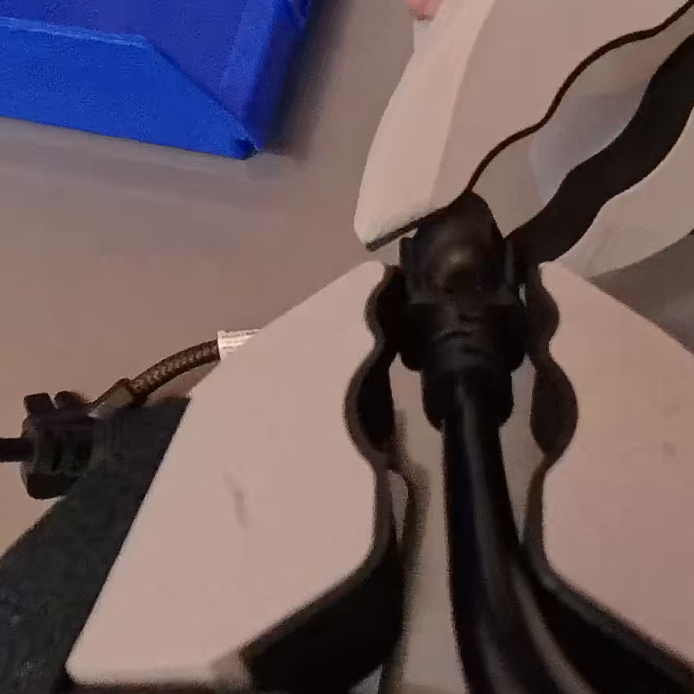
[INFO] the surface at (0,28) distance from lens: 10.4 in
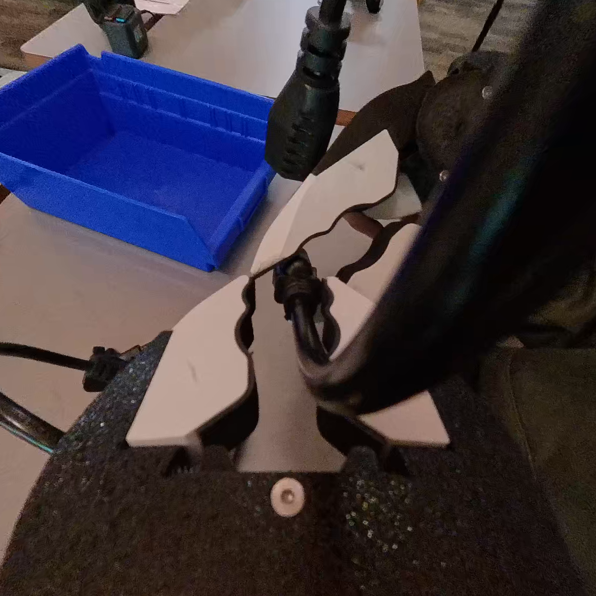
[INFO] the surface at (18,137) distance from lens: 13.1 in
